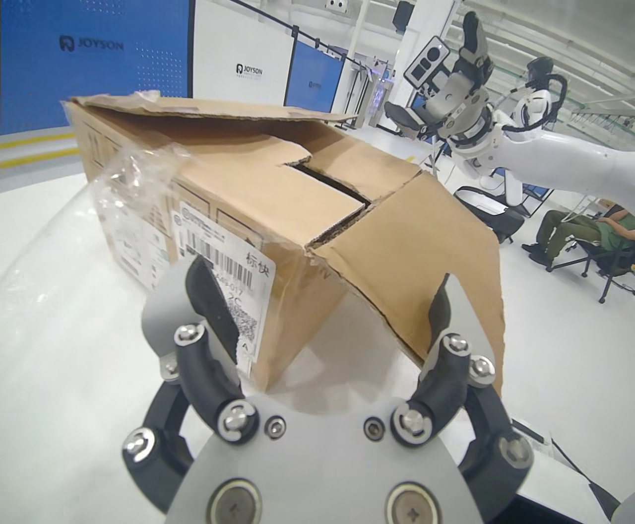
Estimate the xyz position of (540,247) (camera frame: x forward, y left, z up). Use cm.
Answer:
(236.6, -226.0, 14.9)

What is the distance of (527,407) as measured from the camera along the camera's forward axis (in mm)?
1002

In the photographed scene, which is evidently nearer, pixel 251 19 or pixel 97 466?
pixel 97 466

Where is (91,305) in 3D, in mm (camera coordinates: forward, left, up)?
(217, 226, -43)

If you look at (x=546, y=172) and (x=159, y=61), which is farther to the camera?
(x=159, y=61)

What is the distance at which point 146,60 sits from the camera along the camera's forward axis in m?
1.616

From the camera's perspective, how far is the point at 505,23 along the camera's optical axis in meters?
5.450

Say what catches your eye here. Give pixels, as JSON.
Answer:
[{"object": "crumpled clear film", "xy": [135, 163]}, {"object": "white label", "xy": [224, 258]}]

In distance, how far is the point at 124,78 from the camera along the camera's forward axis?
156.2cm

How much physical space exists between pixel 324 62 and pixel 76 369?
4.340 meters

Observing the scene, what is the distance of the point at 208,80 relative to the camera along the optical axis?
6.878 feet

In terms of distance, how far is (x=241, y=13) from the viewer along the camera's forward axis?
1986 millimetres

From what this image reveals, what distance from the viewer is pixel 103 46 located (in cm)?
136.3

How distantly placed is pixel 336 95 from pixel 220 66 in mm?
2598

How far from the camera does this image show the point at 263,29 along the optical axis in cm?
225.8

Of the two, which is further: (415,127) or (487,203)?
(487,203)

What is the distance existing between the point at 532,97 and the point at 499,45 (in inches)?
264.82

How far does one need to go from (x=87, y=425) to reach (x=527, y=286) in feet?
8.326
